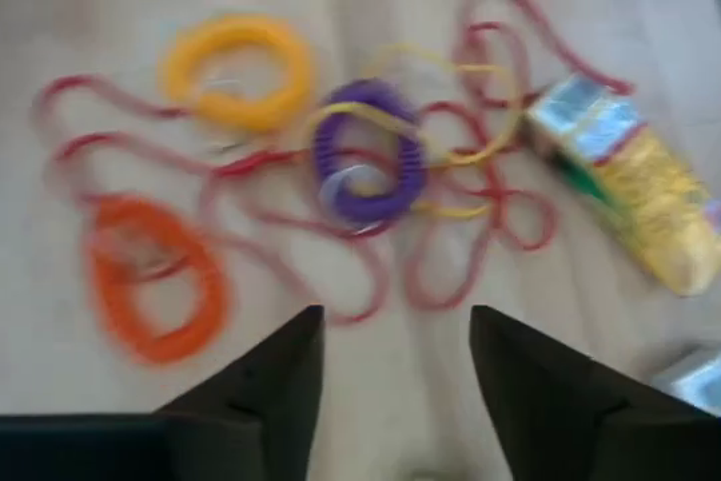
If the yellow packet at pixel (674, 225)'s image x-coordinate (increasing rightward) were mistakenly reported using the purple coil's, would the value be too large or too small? too small
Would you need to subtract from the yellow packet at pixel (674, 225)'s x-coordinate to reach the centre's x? yes
